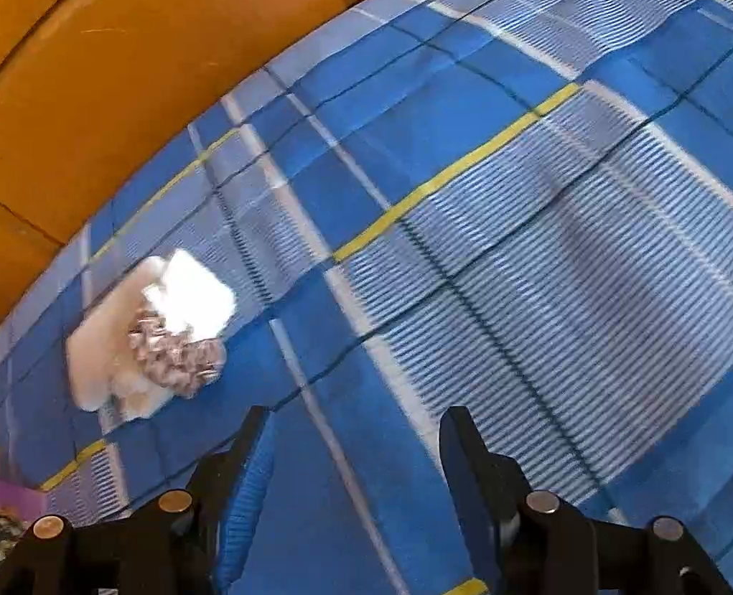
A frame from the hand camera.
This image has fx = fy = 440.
Given the surface at (x=349, y=128) and the surface at (x=492, y=245), the farther one from the lens is the surface at (x=349, y=128).
The surface at (x=430, y=156) lies at roughly 22.1 centimeters from the camera.
In camera coordinates, the surface at (x=166, y=481) has a depth of 20.2 centimeters.
The z-distance from the camera to the surface at (x=204, y=538) is 6.7 centimeters.
